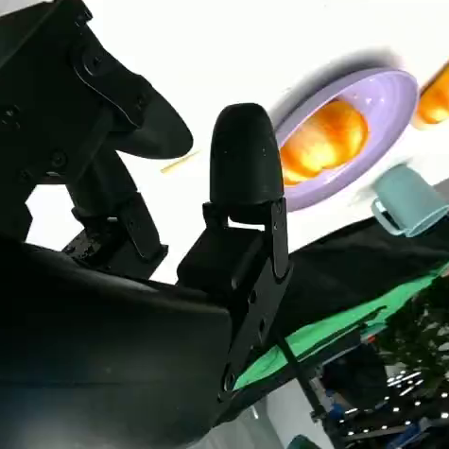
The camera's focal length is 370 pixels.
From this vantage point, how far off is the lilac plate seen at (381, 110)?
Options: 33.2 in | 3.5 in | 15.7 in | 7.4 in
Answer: 15.7 in
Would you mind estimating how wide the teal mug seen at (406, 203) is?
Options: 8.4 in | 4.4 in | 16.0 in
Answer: 4.4 in
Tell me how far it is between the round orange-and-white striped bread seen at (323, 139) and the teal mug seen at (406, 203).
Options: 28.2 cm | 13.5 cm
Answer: 28.2 cm
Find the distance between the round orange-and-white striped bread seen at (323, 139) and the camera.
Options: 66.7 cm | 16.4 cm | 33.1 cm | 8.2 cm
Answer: 33.1 cm
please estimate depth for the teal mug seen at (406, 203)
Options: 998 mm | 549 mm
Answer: 549 mm
